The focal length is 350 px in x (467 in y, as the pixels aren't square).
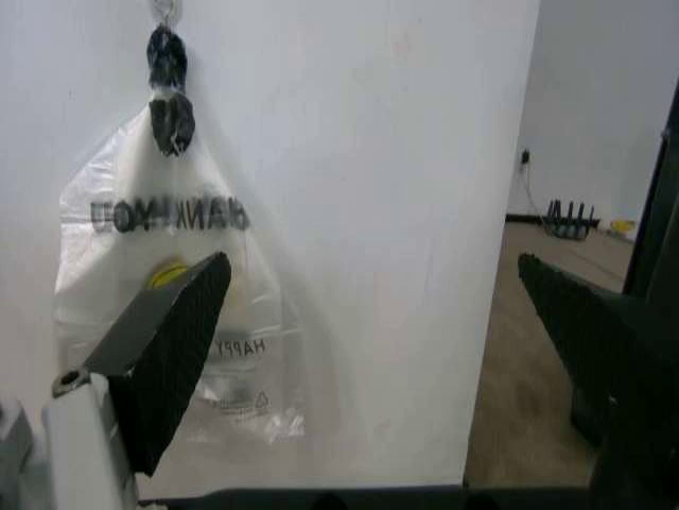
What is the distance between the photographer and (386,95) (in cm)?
48.8

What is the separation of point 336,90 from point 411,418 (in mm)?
431

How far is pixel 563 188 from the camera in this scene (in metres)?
2.55

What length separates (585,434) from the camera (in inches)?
34.69

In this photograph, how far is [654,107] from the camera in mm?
2474

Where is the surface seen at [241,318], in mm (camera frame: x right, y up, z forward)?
(-130, -61, 469)

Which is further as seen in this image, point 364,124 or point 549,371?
point 549,371

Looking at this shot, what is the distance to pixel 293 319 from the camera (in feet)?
1.60

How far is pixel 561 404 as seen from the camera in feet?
3.23

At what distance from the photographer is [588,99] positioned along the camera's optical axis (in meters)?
2.43

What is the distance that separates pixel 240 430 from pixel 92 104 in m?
0.38

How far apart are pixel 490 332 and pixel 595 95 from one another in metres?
2.01

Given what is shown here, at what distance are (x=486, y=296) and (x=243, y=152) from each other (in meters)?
0.43

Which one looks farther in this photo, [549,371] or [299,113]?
[549,371]

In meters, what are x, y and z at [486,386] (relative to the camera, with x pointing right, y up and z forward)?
(0.449, -0.287, 1.029)

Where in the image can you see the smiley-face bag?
(170, 275)

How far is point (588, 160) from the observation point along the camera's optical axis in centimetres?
251.8

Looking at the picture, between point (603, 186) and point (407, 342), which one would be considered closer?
point (407, 342)
